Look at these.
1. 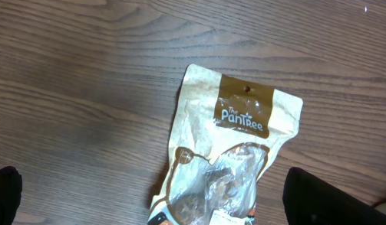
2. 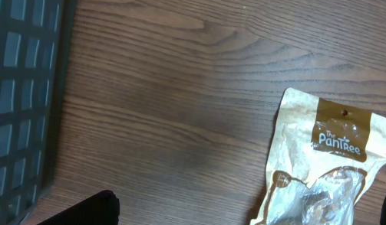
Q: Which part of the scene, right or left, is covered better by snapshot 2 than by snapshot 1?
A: left
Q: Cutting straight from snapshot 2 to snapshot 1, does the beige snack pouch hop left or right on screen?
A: left
